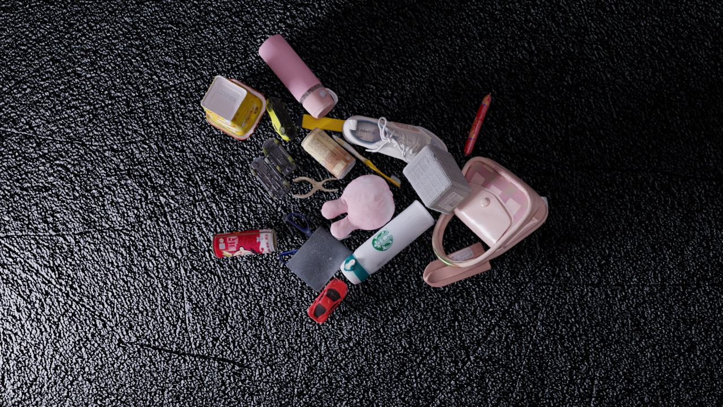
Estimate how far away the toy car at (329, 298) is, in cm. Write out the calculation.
Endpoints: (343, 281), (312, 319)
Physical size ≈ 10.9 cm
Size in pixels = √((343 - 312)² + (319 - 281)²) = 49 px
Focal length ≈ 520 px
Distance = focal length × physical size / size in pixels = 520 × 10.9 / 49 = 115.7 cm
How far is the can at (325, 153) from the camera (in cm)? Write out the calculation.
Endpoints: (307, 134), (349, 171)
Physical size ≈ 12.4 cm
Size in pixels = √((349 - 307)² + (171 - 134)²) = 56 px
Distance = focal length × physical size / size in pixels = 520 × 12.4 / 56 = 115.1 cm
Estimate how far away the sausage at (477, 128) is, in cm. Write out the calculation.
Endpoints: (489, 93), (465, 155)
Physical size ≈ 14.9 cm
Size in pixels = √((489 - 465)² + (155 - 93)²) = 66 px
Distance = focal length × physical size / size in pixels = 520 × 14.9 / 66 = 117.4 cm
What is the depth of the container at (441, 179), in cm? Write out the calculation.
Endpoints: (419, 152), (456, 207)
Physical size ≈ 13.9 cm
Size in pixels = √((456 - 419)² + (207 - 152)²) = 66 px
Distance = focal length × physical size / size in pixels = 520 × 13.9 / 66 = 109.5 cm
